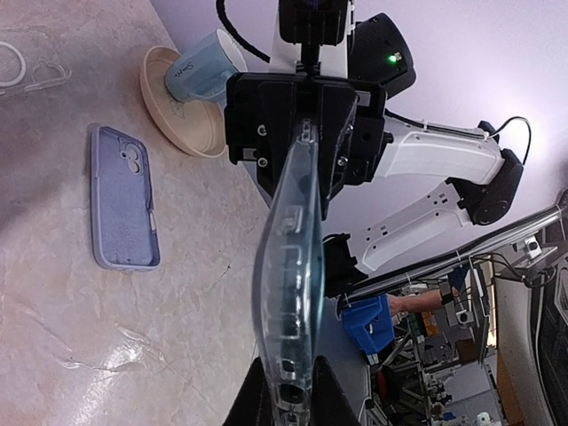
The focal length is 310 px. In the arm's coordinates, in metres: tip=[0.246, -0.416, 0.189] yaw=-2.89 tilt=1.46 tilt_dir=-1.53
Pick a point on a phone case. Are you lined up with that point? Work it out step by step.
Phone case: at (125, 235)
Where the gripper would land if lowered straight down: (54, 389)
Offset right in the image ≈ 0.005 m
Offset up in the image ≈ 0.158 m
Image right, in the arm's axes = (cos(yaw), sin(yaw)) = (cos(-2.89), sin(-2.89)) = (-0.969, -0.249)
Image up, in the arm's axes = (-sin(yaw), cos(yaw)) = (0.249, -0.969)
Move = offset right × image right + offset up × image up = 0.005 × (-0.969, -0.249) + 0.158 × (0.249, -0.969) = (0.034, -0.154) m
New position = tip + move = (0.246, -0.416) + (0.034, -0.154) = (0.280, -0.570) m
Length of the move = √(0.034² + (-0.154)²) = 0.158 m
Lined up (within 0.02 m)? 0.158 ≥ 0.02, so no
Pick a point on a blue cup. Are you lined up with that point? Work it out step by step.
Blue cup: at (198, 75)
Where the gripper would land if lowered straight down: (54, 389)
Offset right in the image ≈ -0.051 m (as if seen from straight overhead; perspective puts the point's pixel right of the landing spot)
Offset up in the image ≈ 0.394 m
Image right, in the arm's axes = (cos(yaw), sin(yaw)) = (cos(-2.89), sin(-2.89)) = (-0.969, -0.249)
Image up, in the arm's axes = (-sin(yaw), cos(yaw)) = (0.249, -0.969)
Move = offset right × image right + offset up × image up = -0.051 × (-0.969, -0.249) + 0.394 × (0.249, -0.969) = (0.148, -0.369) m
New position = tip + move = (0.246, -0.416) + (0.148, -0.369) = (0.394, -0.785) m
Length of the move = √(0.148² + (-0.369)²) = 0.398 m
Lined up (within 0.02 m)? 0.398 ≥ 0.02, so no
